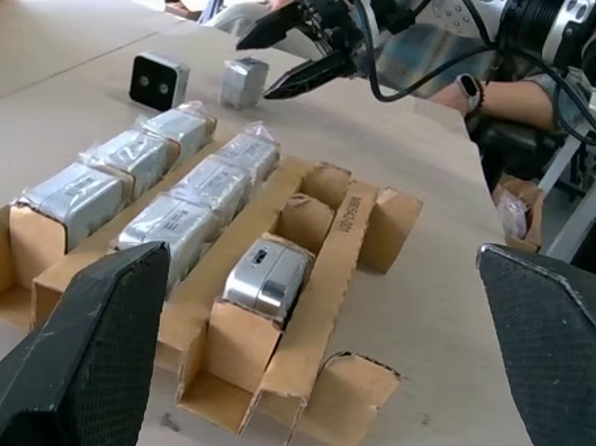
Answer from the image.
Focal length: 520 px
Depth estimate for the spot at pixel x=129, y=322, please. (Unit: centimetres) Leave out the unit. 7.8
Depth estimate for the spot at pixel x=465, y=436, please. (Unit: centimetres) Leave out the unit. 22.3
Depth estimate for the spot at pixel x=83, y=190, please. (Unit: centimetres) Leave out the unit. 21.4
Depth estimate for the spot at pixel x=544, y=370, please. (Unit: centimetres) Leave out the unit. 8.0
